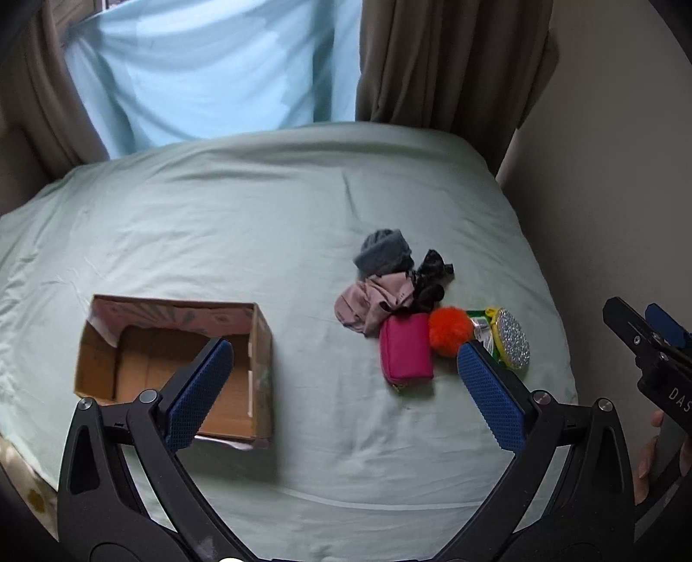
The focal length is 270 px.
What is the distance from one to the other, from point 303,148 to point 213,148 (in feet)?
0.763

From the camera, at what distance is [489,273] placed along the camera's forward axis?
42.0cm

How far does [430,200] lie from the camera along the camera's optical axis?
511 mm

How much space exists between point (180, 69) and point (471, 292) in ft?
3.434

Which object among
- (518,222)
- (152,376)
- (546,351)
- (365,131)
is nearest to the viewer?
(152,376)

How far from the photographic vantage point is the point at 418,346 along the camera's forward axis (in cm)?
31.0

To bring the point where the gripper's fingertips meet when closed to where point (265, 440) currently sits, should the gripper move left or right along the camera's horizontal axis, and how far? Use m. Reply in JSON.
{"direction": "left", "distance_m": 0.094}

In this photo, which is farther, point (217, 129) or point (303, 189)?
point (217, 129)

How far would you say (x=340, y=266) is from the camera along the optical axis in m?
0.421

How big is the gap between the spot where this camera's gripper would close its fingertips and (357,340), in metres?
0.234

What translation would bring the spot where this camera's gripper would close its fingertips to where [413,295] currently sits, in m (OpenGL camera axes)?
(0.087, -0.003, -0.211)

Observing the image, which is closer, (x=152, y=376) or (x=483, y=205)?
(x=152, y=376)

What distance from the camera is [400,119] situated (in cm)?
63.3

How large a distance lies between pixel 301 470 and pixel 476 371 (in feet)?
0.923

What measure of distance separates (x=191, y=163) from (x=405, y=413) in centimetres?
68.4

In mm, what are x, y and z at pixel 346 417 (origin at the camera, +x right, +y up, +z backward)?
(-1, -188, -295)

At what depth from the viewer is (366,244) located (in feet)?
1.307

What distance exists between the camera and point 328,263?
16.71 inches

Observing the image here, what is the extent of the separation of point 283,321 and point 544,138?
78.4 cm

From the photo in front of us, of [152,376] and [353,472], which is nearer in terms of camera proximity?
[353,472]

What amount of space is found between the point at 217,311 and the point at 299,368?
0.130m

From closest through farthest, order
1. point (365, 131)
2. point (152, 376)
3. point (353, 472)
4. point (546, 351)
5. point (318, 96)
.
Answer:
point (353, 472) < point (152, 376) < point (546, 351) < point (365, 131) < point (318, 96)

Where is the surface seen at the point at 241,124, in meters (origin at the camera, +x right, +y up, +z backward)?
(-0.380, 0.511, -0.799)

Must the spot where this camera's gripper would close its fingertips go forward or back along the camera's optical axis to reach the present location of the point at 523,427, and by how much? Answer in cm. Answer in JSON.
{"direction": "back", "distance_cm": 7.3}

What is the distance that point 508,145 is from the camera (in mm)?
651

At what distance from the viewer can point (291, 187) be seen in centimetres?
51.9

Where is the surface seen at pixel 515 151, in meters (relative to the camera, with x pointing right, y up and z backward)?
(0.530, 0.365, -0.658)
